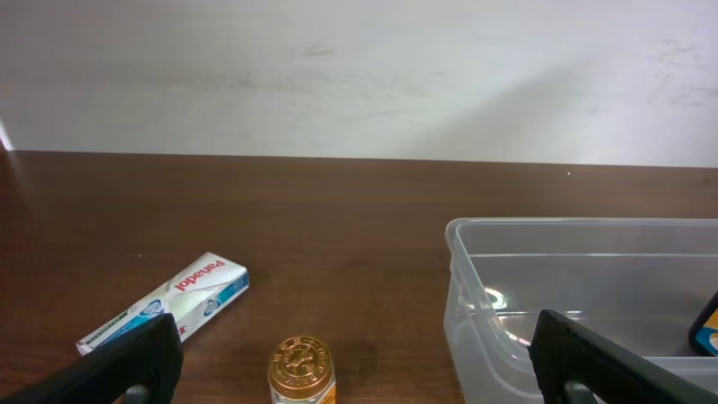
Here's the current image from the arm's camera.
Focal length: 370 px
Assuming grippers parked at each side edge of the image and the closer one picks things up, will the right gripper pick up the container near (622, 273)?
Yes.
Would tapping the container near (622, 273) from the left move it closer to the middle of the image?
No.
Would a gripper entering from the right border of the photo reach the toothpaste box near (208, 285) sooner than one entering from the left border?
No.
